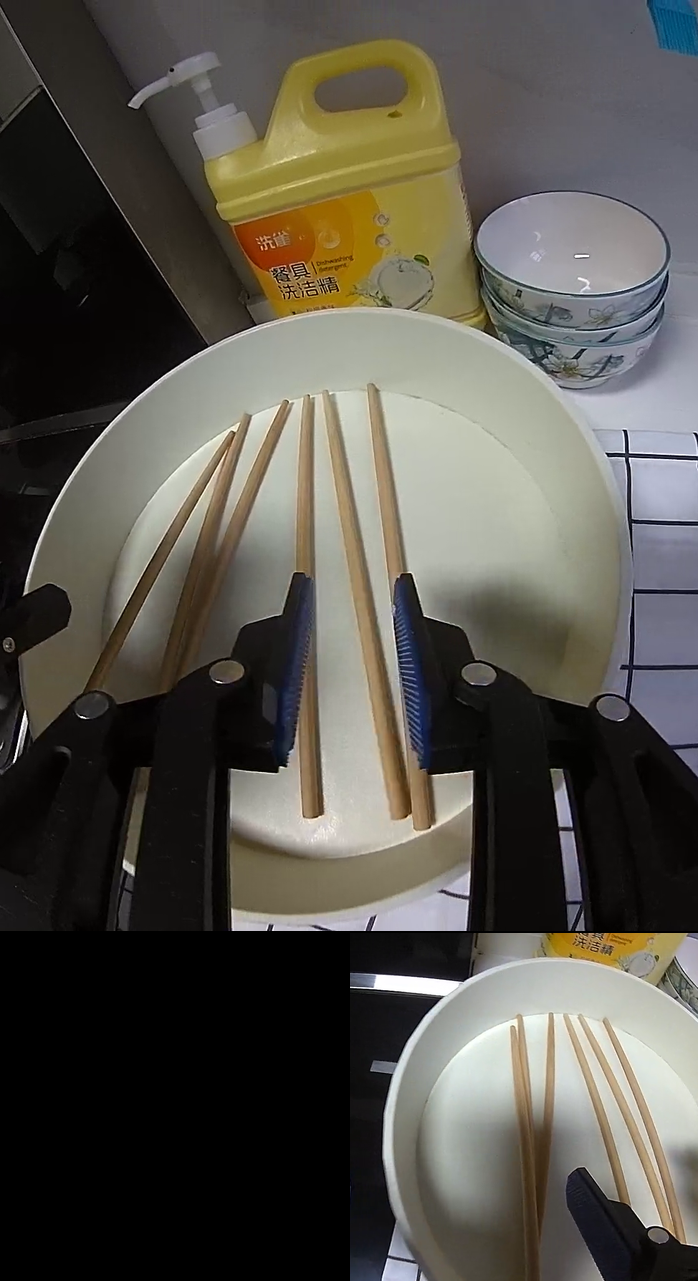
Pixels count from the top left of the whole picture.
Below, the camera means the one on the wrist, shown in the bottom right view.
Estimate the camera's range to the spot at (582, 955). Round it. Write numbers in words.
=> ten inches
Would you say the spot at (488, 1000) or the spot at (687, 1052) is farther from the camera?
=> the spot at (687, 1052)
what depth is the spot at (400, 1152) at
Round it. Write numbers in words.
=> six inches
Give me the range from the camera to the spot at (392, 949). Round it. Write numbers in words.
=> ten inches
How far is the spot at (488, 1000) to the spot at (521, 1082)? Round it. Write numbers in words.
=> three inches
